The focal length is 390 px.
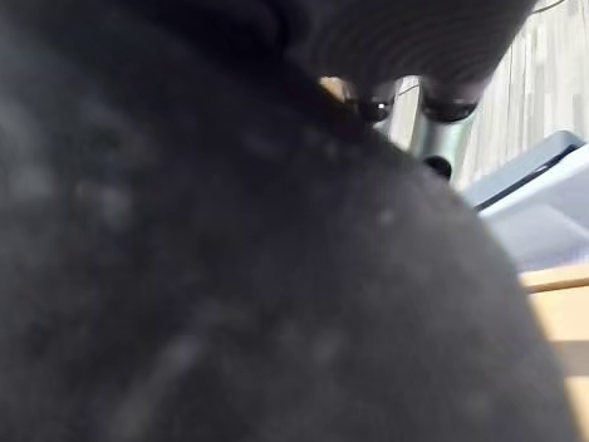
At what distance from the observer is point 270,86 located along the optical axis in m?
0.069

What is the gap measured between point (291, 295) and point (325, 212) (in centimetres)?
1.5

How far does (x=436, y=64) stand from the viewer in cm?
8.1

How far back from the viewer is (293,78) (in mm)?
73

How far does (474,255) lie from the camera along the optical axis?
7.3cm

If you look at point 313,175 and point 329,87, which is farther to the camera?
point 329,87

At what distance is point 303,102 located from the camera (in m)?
0.071

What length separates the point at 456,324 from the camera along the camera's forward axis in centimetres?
6.2

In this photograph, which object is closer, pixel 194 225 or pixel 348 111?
pixel 194 225

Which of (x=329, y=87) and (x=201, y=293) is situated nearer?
(x=201, y=293)

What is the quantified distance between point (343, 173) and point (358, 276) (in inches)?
0.72

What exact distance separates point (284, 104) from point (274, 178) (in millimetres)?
15

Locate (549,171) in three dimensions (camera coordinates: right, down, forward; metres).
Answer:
(0.159, -0.031, 0.249)

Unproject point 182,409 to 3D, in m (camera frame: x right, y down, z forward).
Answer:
(-0.013, 0.021, 0.043)

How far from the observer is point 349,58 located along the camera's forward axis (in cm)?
8.0

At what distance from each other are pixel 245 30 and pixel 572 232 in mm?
269

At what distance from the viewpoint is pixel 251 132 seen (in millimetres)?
64

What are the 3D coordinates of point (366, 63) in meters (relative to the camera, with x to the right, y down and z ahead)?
(0.014, -0.031, 0.081)

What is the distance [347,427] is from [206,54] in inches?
2.26

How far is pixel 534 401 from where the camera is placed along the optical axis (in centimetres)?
6.0
